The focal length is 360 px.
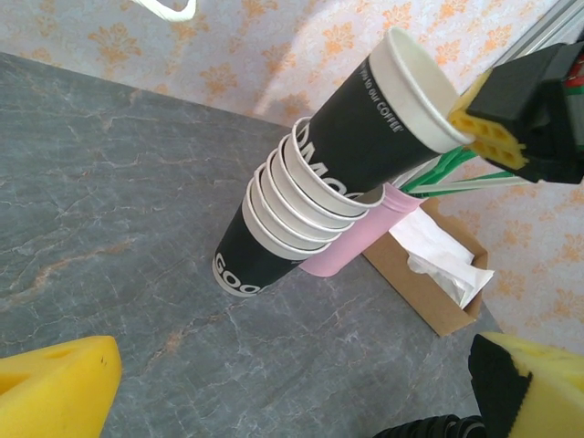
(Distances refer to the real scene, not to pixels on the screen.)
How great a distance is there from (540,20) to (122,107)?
0.70 metres

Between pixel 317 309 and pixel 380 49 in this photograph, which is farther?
pixel 317 309

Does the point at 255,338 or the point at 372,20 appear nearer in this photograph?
the point at 255,338

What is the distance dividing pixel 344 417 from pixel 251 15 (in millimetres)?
487

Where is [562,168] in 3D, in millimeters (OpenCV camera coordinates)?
(142, -27, 183)

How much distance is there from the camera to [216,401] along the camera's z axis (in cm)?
29.3

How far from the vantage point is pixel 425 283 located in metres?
0.48

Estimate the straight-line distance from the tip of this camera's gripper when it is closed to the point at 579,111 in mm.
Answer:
165

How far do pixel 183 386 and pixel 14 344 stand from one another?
122 mm

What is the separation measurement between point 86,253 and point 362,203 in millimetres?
236

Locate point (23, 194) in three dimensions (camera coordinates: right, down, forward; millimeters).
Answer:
(-228, -22, 307)

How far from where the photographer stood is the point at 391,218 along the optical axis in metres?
0.37

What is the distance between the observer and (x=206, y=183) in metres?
0.44

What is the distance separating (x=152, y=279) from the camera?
0.33m

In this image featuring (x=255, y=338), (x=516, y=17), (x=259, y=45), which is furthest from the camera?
(x=516, y=17)

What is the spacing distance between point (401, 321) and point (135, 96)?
1.507ft

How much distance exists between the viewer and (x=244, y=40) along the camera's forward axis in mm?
493

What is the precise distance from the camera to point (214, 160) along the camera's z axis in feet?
1.54

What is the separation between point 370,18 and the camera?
1.730ft

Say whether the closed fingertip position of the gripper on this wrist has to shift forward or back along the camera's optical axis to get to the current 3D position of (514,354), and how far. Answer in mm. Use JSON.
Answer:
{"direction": "back", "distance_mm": 19}

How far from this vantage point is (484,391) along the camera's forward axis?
8.7 cm

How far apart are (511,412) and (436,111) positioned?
15.0 centimetres

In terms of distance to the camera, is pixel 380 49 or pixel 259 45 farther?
pixel 259 45

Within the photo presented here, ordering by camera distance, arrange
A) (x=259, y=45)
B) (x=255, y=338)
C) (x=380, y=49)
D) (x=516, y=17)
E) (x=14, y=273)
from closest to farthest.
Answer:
(x=380, y=49)
(x=14, y=273)
(x=255, y=338)
(x=259, y=45)
(x=516, y=17)

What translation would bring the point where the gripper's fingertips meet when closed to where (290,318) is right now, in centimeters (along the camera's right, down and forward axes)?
(0.2, 7.0, 29.0)

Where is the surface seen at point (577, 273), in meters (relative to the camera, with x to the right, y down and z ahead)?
(0.475, 0.088, 0.583)

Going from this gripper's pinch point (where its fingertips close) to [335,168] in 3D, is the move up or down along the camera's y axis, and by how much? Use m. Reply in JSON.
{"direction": "up", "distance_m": 0.069}
